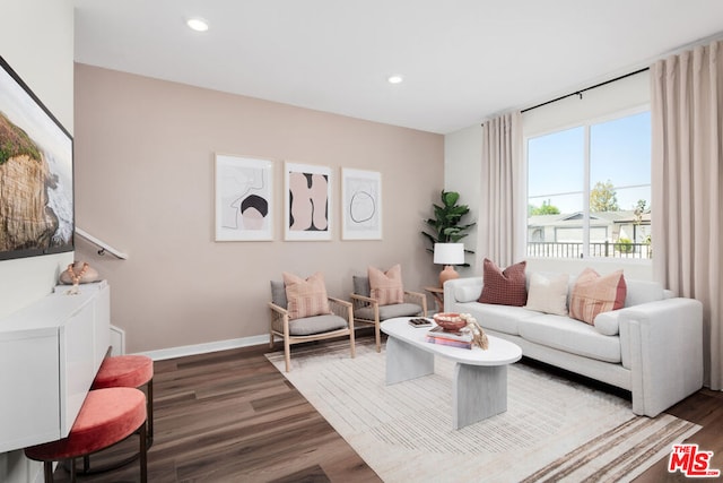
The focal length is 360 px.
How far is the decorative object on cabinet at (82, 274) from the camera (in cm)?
214.3
